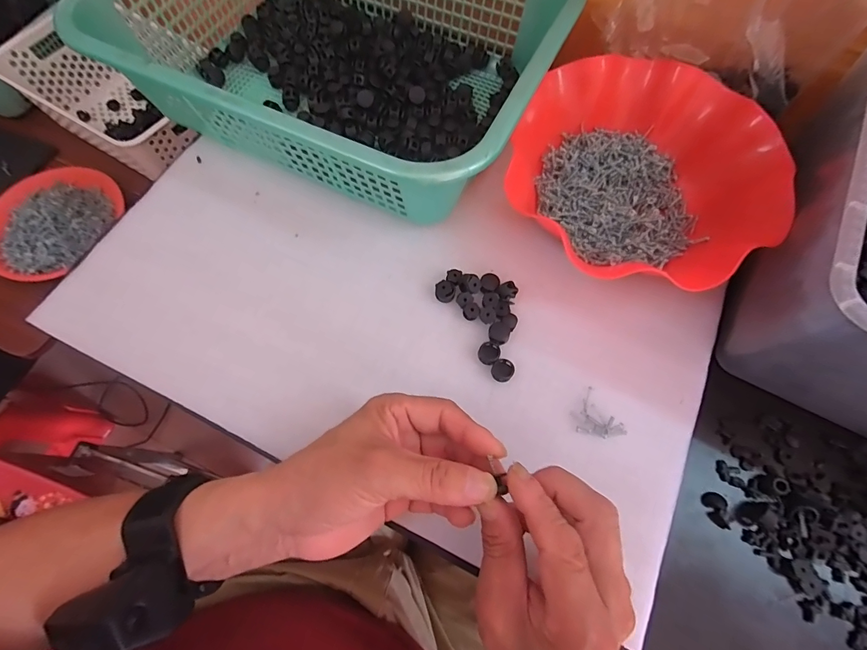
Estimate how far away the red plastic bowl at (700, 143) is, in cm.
34.2
